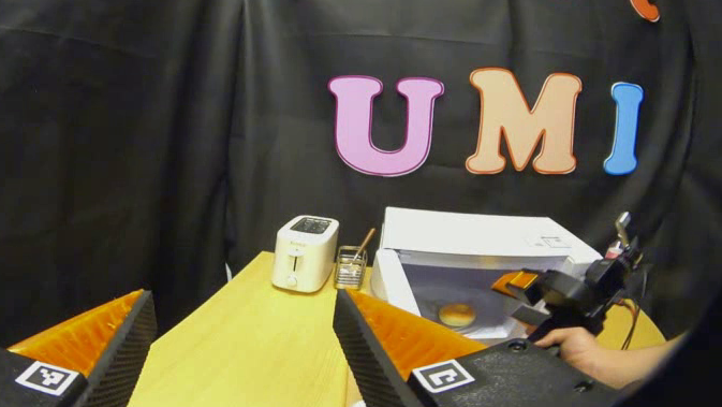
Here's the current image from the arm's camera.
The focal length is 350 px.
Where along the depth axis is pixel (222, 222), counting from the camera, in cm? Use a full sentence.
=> Relative to the camera, pixel (222, 222) sits at a depth of 99.4 centimetres.
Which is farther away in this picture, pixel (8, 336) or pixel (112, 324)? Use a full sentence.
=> Of pixel (8, 336) and pixel (112, 324), the one farther from the camera is pixel (8, 336).
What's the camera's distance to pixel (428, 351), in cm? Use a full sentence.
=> The z-distance from the camera to pixel (428, 351) is 11.4 centimetres.
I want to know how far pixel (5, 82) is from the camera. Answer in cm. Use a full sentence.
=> The depth at pixel (5, 82) is 25.2 centimetres.
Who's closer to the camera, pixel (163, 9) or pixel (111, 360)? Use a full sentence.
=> Comparing pixel (163, 9) with pixel (111, 360), the nearer to the camera is pixel (111, 360).
